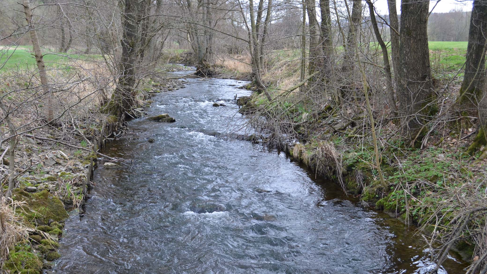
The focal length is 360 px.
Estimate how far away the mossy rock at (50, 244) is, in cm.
523.8
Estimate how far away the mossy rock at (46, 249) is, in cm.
508.2
